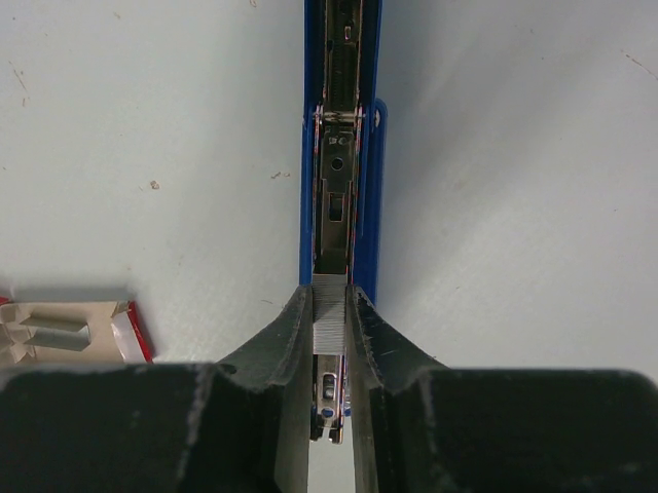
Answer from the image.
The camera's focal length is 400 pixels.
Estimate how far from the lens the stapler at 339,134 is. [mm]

138 mm.

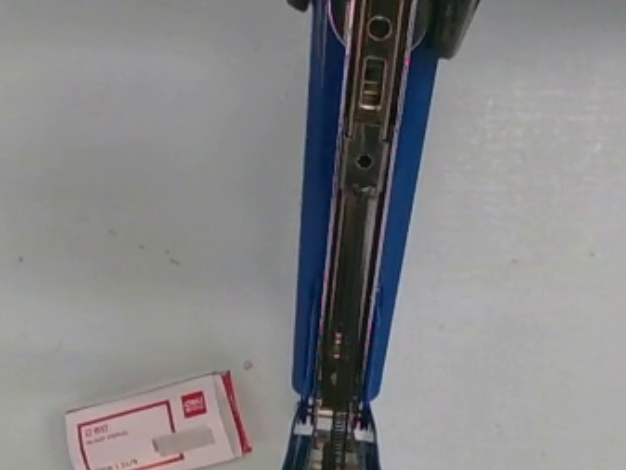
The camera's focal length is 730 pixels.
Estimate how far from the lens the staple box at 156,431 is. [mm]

301 mm.

